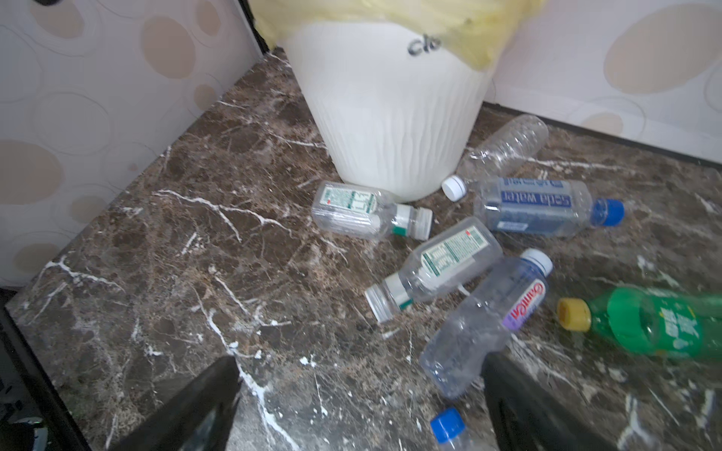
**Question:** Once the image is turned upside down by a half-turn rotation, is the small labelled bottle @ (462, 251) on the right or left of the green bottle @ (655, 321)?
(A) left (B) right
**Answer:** B

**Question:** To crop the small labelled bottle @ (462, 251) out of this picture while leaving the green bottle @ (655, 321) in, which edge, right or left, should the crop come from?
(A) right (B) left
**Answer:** B

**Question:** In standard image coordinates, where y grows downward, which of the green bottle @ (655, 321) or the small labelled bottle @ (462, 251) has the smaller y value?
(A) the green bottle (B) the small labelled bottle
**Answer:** B

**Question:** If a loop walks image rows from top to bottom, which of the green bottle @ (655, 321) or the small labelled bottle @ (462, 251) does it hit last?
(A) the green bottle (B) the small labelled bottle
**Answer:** A

